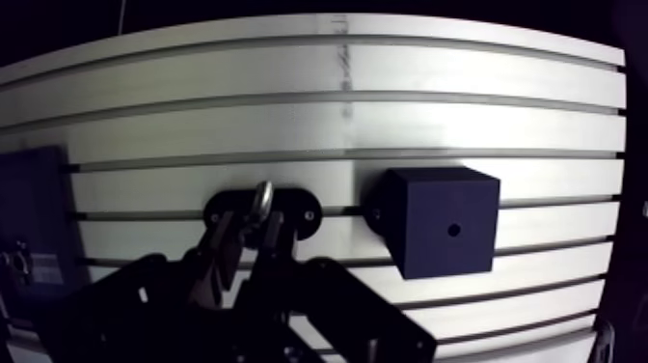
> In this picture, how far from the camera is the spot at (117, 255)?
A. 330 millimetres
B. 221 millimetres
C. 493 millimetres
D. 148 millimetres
A. 330 millimetres
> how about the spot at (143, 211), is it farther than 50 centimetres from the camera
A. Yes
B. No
B. No
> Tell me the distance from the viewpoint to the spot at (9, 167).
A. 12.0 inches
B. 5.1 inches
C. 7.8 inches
A. 12.0 inches
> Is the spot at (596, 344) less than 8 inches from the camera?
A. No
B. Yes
A. No
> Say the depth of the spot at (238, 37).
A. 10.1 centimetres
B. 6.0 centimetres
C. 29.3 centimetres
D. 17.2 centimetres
C. 29.3 centimetres
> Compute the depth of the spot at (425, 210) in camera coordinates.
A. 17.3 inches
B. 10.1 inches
B. 10.1 inches
